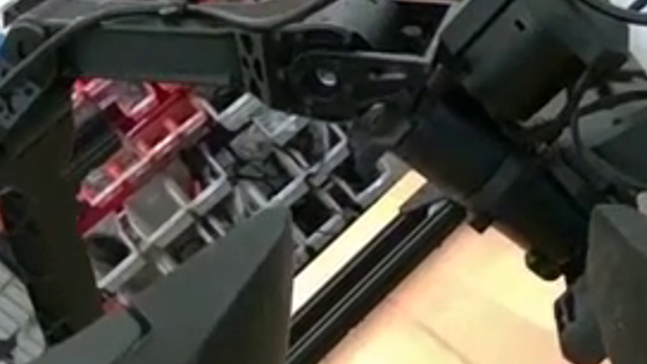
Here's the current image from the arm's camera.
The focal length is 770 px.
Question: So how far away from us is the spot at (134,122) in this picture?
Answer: 225.8 centimetres.

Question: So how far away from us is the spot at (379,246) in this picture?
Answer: 76.7 centimetres.

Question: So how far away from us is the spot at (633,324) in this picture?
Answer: 9.1 centimetres.

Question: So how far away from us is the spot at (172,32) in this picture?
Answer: 41.1 centimetres.

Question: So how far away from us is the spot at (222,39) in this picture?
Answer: 40.2 centimetres.

